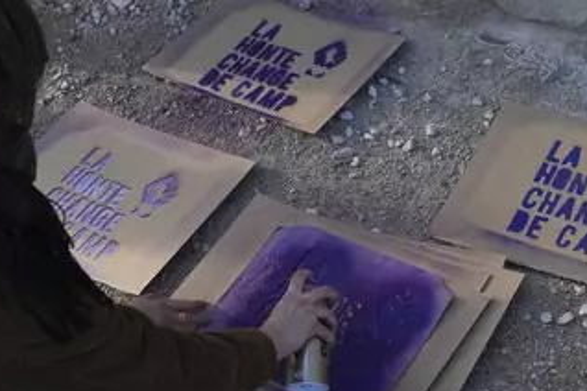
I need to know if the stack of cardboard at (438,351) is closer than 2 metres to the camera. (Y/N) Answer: N
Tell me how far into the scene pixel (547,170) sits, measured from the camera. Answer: roughly 3.53 metres
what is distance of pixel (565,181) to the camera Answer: roughly 3.51 metres
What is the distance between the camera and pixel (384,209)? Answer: roughly 3.56 metres
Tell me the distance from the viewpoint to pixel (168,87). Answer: roughly 3.85 metres
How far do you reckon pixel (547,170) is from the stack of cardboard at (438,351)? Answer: roughly 0.49 metres
